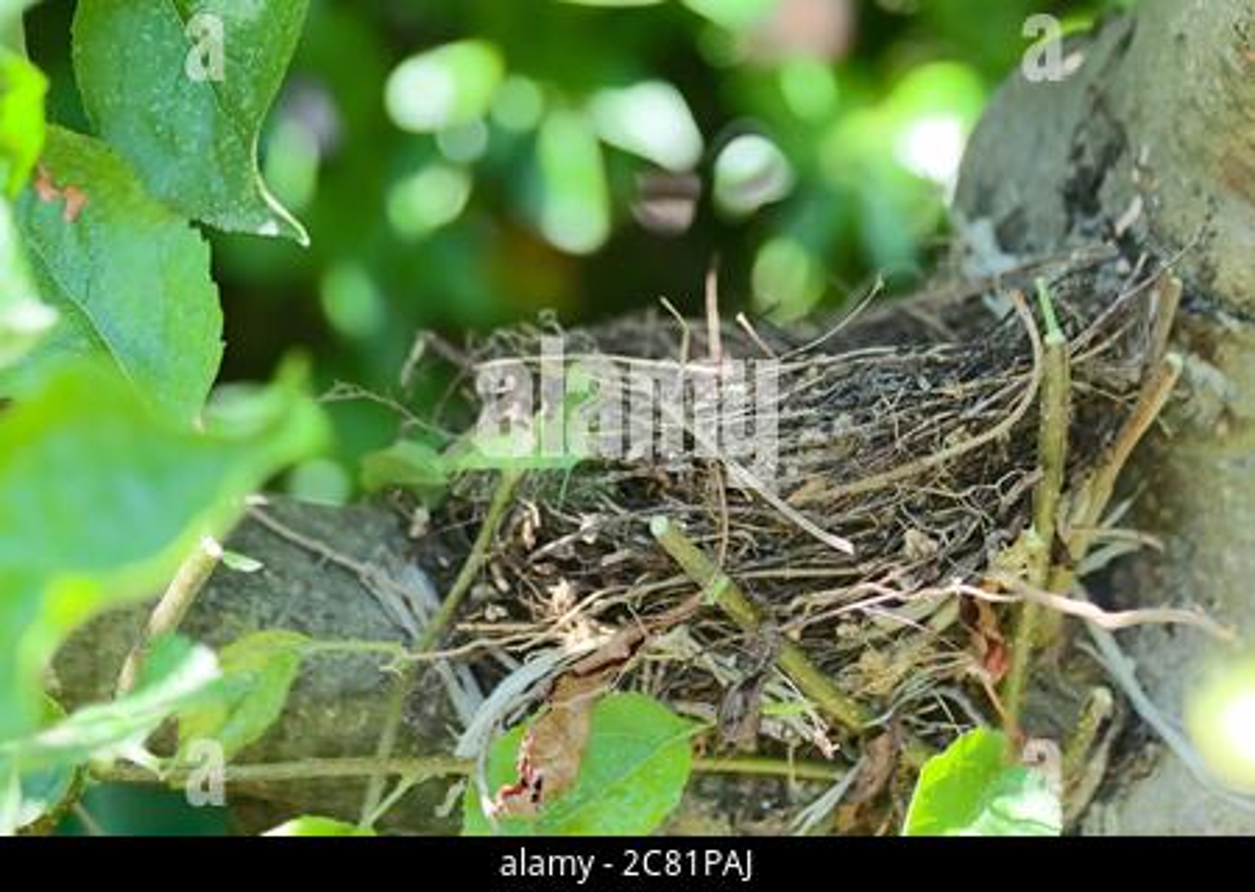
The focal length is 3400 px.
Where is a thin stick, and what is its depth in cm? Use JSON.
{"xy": [433, 767], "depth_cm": 61.1}
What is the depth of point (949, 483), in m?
0.625
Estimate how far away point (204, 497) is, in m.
0.433
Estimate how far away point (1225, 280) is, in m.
0.634
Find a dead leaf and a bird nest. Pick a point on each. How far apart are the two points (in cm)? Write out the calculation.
Dead leaf: pixel (573, 720), depth ≈ 58.6 cm
Bird nest: pixel (804, 522), depth ≈ 61.2 cm
Difference in the image plane ≈ 5.3 cm
Depth difference = 61.2 − 58.6 = 2.6 cm
Total distance = √(difference in the image plane² + depth difference²) = √(5.3² + 2.6²) = 5.9 cm
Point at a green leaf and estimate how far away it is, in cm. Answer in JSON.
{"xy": [606, 776], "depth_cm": 57.9}
